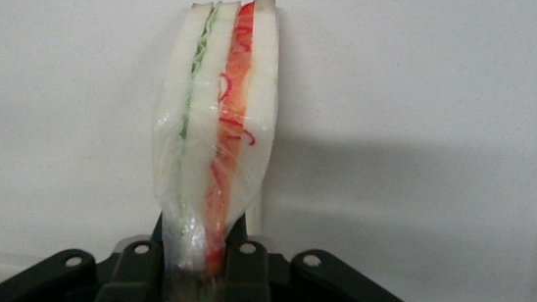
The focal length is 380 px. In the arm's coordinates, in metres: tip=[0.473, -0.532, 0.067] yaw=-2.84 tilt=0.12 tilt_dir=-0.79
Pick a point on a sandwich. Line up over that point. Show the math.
Sandwich: at (218, 141)
Going straight down, the gripper lands at: (206, 219)
Gap right in the image: about 0.009 m
Gap up in the image: about 0.038 m
Image right, in the arm's axes = (cos(yaw), sin(yaw)) = (cos(-2.84), sin(-2.84)) = (-0.955, -0.297)
Image up, in the arm's axes = (-sin(yaw), cos(yaw)) = (0.297, -0.955)
Move = gap right * image right + gap up * image up = 0.009 * (-0.955, -0.297) + 0.038 * (0.297, -0.955) = (0.003, -0.039) m
Target = tip + move = (0.473, -0.532) + (0.003, -0.039) = (0.476, -0.571) m
Length of the move = sqrt(0.003^2 + (-0.039)^2) = 0.039 m
Lined up to begin with (within 0.02 m)? 0.039 >= 0.02, so no
